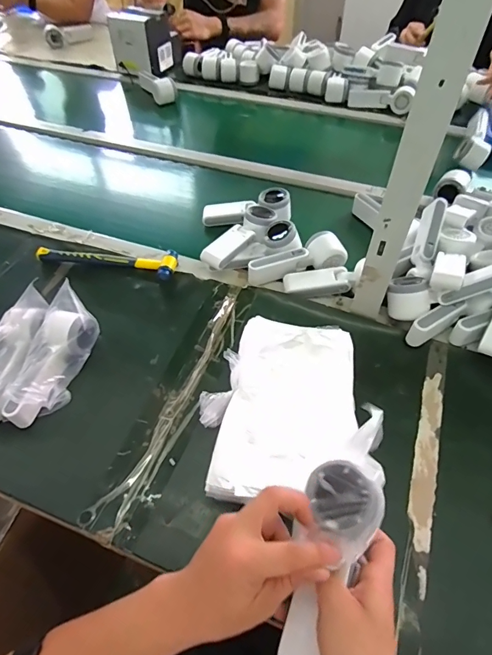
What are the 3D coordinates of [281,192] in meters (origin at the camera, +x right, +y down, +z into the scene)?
(0.065, -0.246, 0.735)

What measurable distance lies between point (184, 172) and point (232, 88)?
706 millimetres

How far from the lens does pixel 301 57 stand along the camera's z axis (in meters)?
1.12

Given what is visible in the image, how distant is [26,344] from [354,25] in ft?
8.01

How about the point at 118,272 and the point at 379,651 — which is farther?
the point at 118,272

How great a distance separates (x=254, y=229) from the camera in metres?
0.71

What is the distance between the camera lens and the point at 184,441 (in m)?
0.50

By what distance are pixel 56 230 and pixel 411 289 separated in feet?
2.10

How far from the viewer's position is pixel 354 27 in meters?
2.14

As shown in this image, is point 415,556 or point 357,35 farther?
point 357,35

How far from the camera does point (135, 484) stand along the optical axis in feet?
1.55

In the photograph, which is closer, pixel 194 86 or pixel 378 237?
pixel 378 237

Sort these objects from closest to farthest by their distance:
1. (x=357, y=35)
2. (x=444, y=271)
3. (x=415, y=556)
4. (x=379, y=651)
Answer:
(x=379, y=651) → (x=415, y=556) → (x=444, y=271) → (x=357, y=35)

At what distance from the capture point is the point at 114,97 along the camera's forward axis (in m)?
1.92

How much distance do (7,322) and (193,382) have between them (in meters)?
0.26

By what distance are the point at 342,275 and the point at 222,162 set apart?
19.02 inches

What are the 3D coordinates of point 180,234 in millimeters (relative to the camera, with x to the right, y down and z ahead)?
(-199, -282, 1221)

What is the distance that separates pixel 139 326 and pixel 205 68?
3.076 ft

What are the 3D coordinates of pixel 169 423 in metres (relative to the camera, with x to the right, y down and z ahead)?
(-0.099, 0.124, 0.520)

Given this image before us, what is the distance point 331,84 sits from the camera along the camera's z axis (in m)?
1.08

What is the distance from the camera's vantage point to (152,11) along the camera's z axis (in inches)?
46.63

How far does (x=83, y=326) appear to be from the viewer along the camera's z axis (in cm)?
56.0

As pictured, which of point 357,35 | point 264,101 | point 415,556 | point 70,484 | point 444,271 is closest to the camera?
point 415,556
